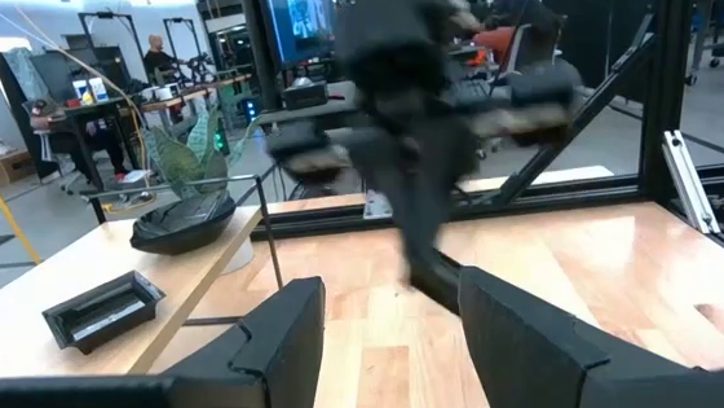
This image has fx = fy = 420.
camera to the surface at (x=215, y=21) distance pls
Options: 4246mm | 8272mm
4246mm
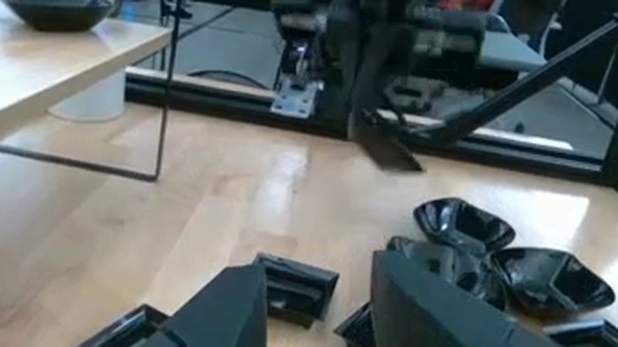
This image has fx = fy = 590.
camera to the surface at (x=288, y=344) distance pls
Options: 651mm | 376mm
376mm
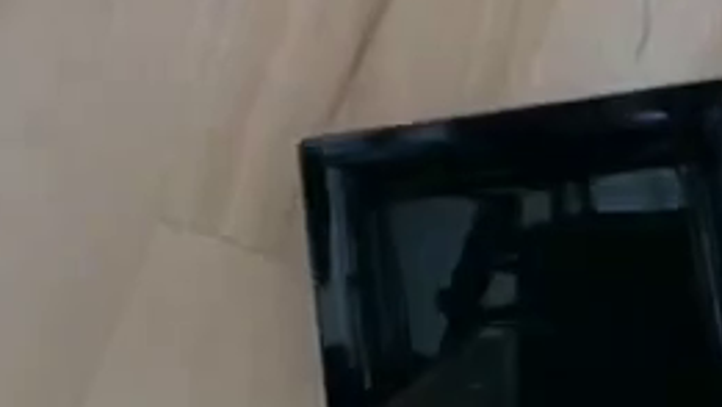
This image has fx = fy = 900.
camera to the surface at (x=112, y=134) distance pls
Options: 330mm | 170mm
170mm
